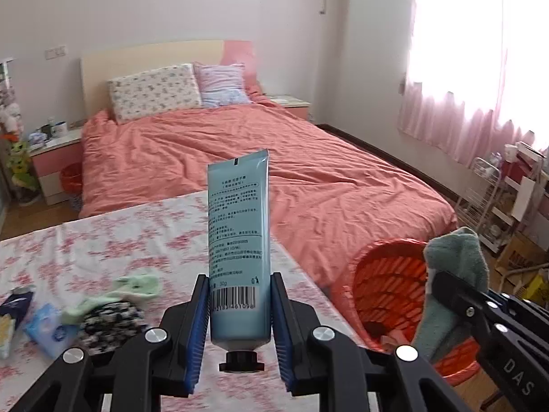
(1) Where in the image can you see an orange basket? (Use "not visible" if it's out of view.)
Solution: 386,276
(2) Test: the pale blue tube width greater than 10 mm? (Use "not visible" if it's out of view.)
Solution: Yes
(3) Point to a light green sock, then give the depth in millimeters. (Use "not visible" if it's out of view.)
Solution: 127,292, 286 mm
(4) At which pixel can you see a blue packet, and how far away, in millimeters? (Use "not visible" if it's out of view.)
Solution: 49,325, 247 mm
